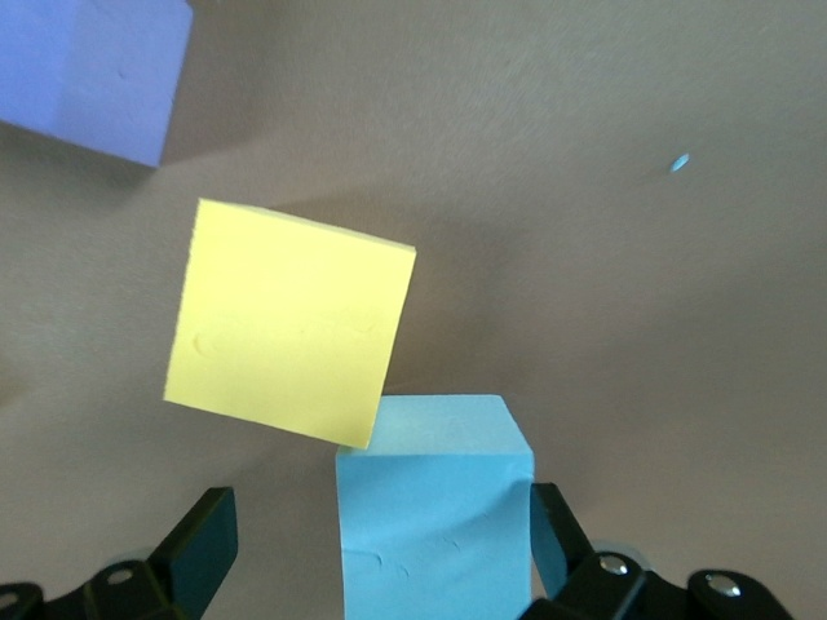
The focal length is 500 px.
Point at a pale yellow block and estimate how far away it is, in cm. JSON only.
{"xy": [291, 300], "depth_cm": 14.0}
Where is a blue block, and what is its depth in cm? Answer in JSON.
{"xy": [434, 496], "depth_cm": 14.9}
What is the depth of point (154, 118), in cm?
17.9
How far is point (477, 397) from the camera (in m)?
0.20
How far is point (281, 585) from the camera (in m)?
0.22
